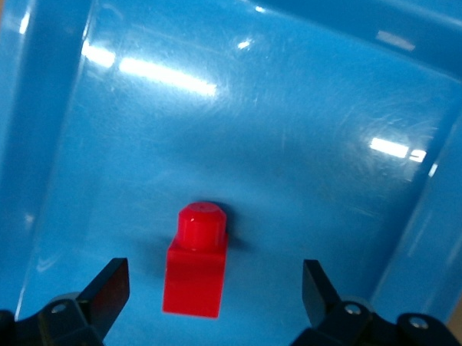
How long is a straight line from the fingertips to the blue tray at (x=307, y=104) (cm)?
Approximately 11.0 cm

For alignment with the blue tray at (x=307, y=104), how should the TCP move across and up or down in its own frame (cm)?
Right by 5.2 cm / up by 9.6 cm

